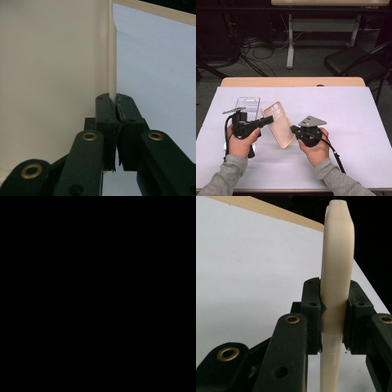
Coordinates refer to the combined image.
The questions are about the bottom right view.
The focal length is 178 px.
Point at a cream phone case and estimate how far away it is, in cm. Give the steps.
Pixel: (336, 269)
Edges: (320, 295), (347, 297)
Size in pixels = sqrt((347 - 320)**2 + (297 - 295)**2) = 27 px
Actual size ~ 1.4 cm
Distance from the camera = focal length * actual size / size in pixels = 178 * 1.4 / 27 = 9.2 cm
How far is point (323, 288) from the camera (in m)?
0.089
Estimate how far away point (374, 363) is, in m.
0.077
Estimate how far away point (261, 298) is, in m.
0.265
